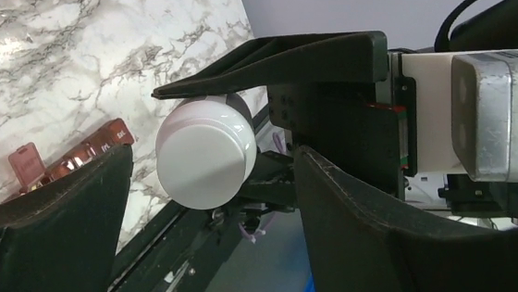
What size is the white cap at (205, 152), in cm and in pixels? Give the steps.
Actual span ≈ 5.3 cm
Edge pixels: (200, 97), (212, 208)
Span in pixels = √((212 - 200)² + (208 - 97)²) = 112 px
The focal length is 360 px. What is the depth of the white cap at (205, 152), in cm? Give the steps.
Distance = focal length · actual span / span in pixels = 360 · 5.3 / 112 = 17.0 cm
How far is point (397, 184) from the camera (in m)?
0.172
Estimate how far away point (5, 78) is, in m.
0.374
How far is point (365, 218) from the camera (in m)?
0.074
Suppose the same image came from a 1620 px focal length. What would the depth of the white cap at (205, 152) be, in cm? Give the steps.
Distance = focal length · actual span / span in pixels = 1620 · 5.3 / 112 = 76.7 cm
